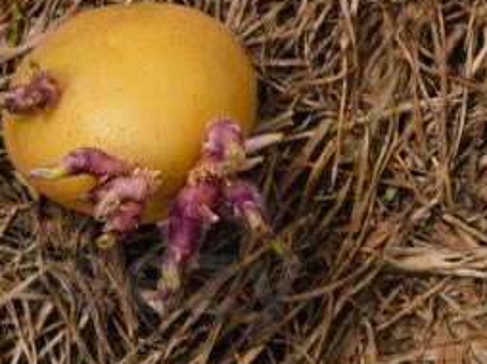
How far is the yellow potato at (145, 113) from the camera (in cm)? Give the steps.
Endpoints: (1, 115), (256, 115)
Actual size ≈ 4.9 cm
Size in the image = 256 - 1 = 255 px
Focal length ≈ 3640 px
Depth = focal length × actual size / size in the image = 3640 × 4.9 / 255 = 69.9 cm
